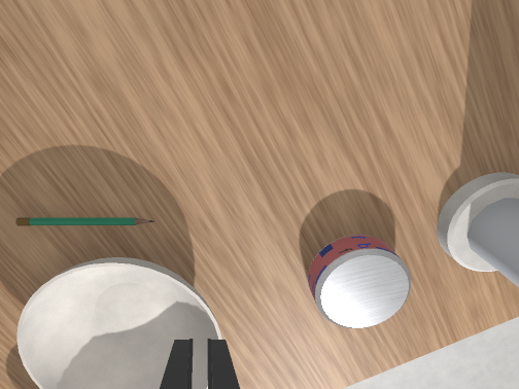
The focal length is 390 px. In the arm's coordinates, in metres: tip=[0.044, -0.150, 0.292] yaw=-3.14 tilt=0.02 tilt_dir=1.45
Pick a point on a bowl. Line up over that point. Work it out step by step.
Bowl: at (112, 337)
Where the gripper would land: (202, 160)
Offset right in the picture ≈ -0.091 m
Offset up in the picture ≈ -0.188 m
Picture right, in the arm's axes = (cos(yaw), sin(yaw)) = (cos(-3.14), sin(-3.14)) = (-1.000, -0.002)
Picture up, in the arm's axes = (-sin(yaw), cos(yaw)) = (0.002, -1.000)
Move = offset right × picture right + offset up × picture up = -0.091 × (-1.000, -0.002) + (-0.188) × (0.002, -1.000) = (0.091, 0.188) m
New position = tip + move = (0.044, -0.150) + (0.091, 0.188) = (0.135, 0.038) m
Length of the move = √(0.091² + 0.188²) = 0.209 m
Lined up to begin with (within 0.02 m)? 0.209 ≥ 0.02, so no
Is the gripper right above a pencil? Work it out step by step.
Pencil: at (80, 221)
Where the gripper would land: (202, 160)
Offset right in the picture ≈ -0.109 m
Offset up in the picture ≈ -0.056 m
Picture right, in the arm's axes = (cos(yaw), sin(yaw)) = (cos(-3.14), sin(-3.14)) = (-1.000, -0.002)
Picture up, in the arm's axes = (-sin(yaw), cos(yaw)) = (0.002, -1.000)
Move = offset right × picture right + offset up × picture up = -0.109 × (-1.000, -0.002) + (-0.056) × (0.002, -1.000) = (0.109, 0.056) m
New position = tip + move = (0.044, -0.150) + (0.109, 0.056) = (0.153, -0.094) m
Length of the move = √(0.109² + 0.056²) = 0.123 m
Lined up (within 0.02 m)? 0.123 ≥ 0.02, so no
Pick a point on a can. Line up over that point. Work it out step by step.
Can: at (358, 281)
Where the gripper would land: (202, 160)
Offset right in the picture ≈ 0.138 m
Offset up in the picture ≈ -0.098 m
Picture right, in the arm's axes = (cos(yaw), sin(yaw)) = (cos(-3.14), sin(-3.14)) = (-1.000, -0.002)
Picture up, in the arm's axes = (-sin(yaw), cos(yaw)) = (0.002, -1.000)
Move = offset right × picture right + offset up × picture up = 0.138 × (-1.000, -0.002) + (-0.098) × (0.002, -1.000) = (-0.138, 0.098) m
New position = tip + move = (0.044, -0.150) + (-0.138, 0.098) = (-0.094, -0.052) m
Length of the move = √((-0.138)² + 0.098²) = 0.169 m
Lined up to begin with (within 0.02 m)? 0.169 ≥ 0.02, so no
